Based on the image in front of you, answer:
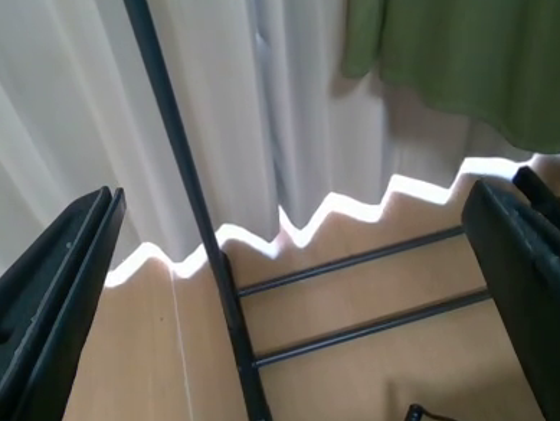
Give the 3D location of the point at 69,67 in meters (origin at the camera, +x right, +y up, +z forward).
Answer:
(-0.312, 0.213, 0.680)

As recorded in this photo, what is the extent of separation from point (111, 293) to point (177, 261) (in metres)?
0.175

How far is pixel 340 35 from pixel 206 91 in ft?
0.781

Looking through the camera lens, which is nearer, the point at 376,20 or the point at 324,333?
the point at 376,20

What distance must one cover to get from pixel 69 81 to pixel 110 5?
0.151m

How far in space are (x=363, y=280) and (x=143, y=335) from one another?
506 mm

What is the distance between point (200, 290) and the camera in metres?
1.066

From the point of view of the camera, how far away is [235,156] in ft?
2.939

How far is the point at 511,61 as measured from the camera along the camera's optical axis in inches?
25.26

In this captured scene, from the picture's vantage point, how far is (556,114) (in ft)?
2.097

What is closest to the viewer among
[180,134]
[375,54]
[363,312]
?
[180,134]

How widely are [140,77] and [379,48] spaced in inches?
14.97

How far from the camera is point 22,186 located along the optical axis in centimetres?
81.5

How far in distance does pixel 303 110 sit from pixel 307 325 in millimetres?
451

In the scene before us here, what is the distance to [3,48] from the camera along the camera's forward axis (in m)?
0.626

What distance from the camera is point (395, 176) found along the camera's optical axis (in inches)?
44.10

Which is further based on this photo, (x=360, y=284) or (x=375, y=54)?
(x=360, y=284)

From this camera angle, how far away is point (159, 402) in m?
0.932

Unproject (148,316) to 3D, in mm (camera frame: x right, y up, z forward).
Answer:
(-296, -239, 1040)

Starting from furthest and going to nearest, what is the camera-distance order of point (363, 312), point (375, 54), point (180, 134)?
point (363, 312) > point (375, 54) > point (180, 134)

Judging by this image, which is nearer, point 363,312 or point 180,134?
point 180,134

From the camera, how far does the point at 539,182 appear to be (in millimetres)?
1090

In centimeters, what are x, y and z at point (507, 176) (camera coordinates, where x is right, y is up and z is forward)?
(54.8, 8.2, 114.8)
